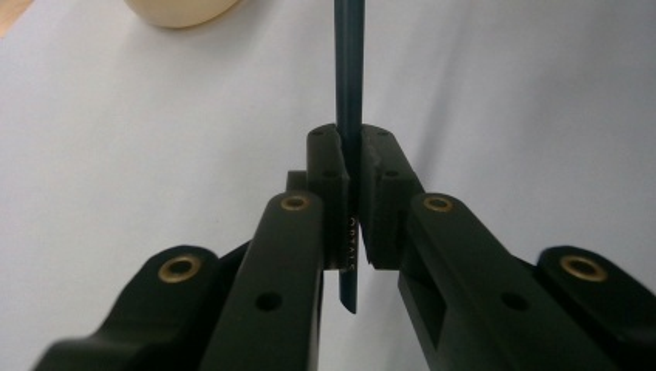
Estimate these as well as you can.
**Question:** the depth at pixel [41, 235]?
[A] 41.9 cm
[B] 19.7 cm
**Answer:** B

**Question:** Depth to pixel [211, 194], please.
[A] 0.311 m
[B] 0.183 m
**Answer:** B

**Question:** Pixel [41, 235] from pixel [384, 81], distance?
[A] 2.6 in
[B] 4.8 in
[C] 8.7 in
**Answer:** C

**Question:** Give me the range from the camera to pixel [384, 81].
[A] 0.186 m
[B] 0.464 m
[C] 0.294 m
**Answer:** A

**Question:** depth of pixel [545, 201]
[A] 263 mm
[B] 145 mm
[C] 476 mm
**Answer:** B

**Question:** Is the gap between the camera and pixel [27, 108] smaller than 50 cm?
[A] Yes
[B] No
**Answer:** A

